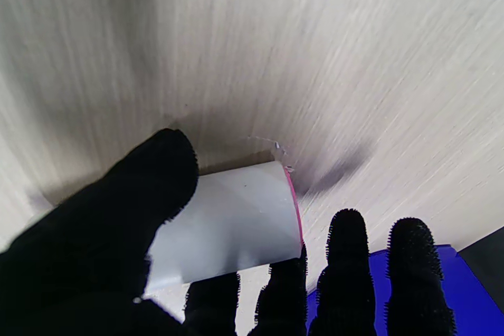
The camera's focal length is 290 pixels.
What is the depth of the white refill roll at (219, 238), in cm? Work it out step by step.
Real size: about 4.1 cm
Opposite edges: (205, 176), (227, 273)
Size in the image = sqrt((227 - 205)^2 + (273 - 176)^2) = 99 px
Depth = focal length * real size / size in the image = 290 * 4.1 / 99 = 12.0 cm
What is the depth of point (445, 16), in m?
0.097
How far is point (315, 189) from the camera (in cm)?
16.8
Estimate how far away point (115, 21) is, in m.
0.076
